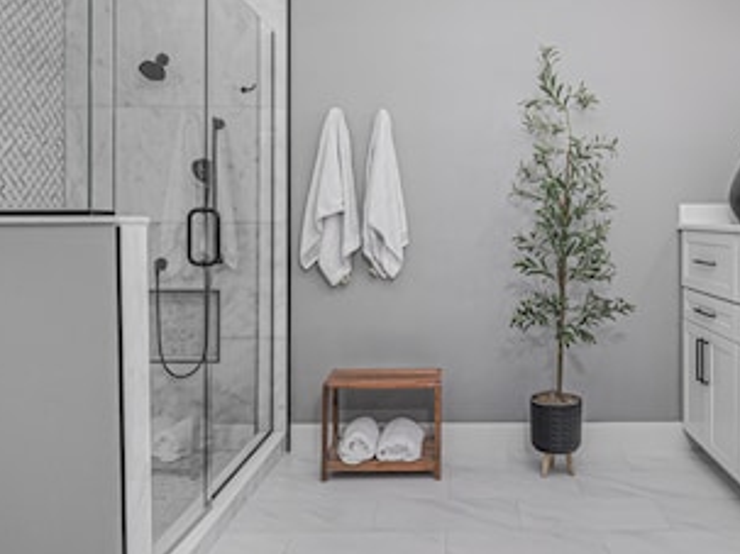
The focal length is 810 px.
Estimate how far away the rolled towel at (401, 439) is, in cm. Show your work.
Opposite edges: (378, 439), (425, 439)
Real size: about 20.3 cm
Apparent size = 425 - 378 = 47 px
Depth = focal length * real size / apparent size = 810 * 20.3 / 47 = 349.9 cm
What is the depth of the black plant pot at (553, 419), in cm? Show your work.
Opposite edges: (556, 392), (556, 455)
Real size: about 27.2 cm
Apparent size = 455 - 392 = 63 px
Depth = focal length * real size / apparent size = 810 * 27.2 / 63 = 349.7 cm
